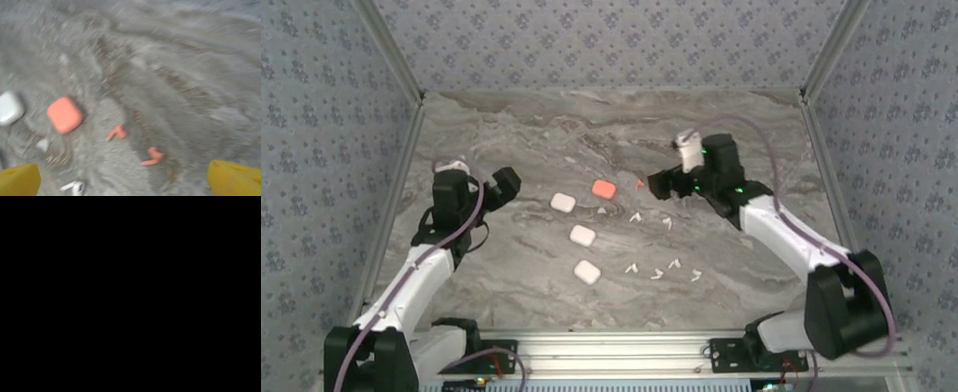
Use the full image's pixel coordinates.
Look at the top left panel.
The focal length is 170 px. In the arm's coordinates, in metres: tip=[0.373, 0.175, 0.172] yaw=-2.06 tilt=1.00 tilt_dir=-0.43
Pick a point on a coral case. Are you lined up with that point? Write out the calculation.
Coral case: at (65, 114)
Where the gripper would land, going straight down: (134, 191)
Error right in the picture ≈ -0.103 m
Error up in the picture ≈ 0.107 m
Picture right, in the arm's axes = (cos(yaw), sin(yaw)) = (cos(-2.06), sin(-2.06)) = (-0.470, -0.883)
Picture up, in the arm's axes = (-sin(yaw), cos(yaw)) = (0.883, -0.470)
Move = error right × picture right + error up × picture up = -0.103 × (-0.470, -0.883) + 0.107 × (0.883, -0.470) = (0.143, 0.041) m
Target = tip + move = (0.373, 0.175) + (0.143, 0.041) = (0.516, 0.216) m
Length of the move = √(0.143² + 0.041²) = 0.149 m
Lined up (within 0.02 m)? 0.149 ≥ 0.02, so no
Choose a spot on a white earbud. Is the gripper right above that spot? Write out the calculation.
White earbud: at (74, 189)
Where the gripper would land, going straight down: (134, 191)
Error right in the picture ≈ -0.079 m
Error up in the picture ≈ 0.002 m
Picture right, in the arm's axes = (cos(yaw), sin(yaw)) = (cos(-2.06), sin(-2.06)) = (-0.470, -0.883)
Picture up, in the arm's axes = (-sin(yaw), cos(yaw)) = (0.883, -0.470)
Move = error right × picture right + error up × picture up = -0.079 × (-0.470, -0.883) + 0.002 × (0.883, -0.470) = (0.039, 0.069) m
Target = tip + move = (0.373, 0.175) + (0.039, 0.069) = (0.412, 0.244) m
Length of the move = √(0.039² + 0.069²) = 0.079 m
Lined up (within 0.02 m)? 0.079 ≥ 0.02, so no
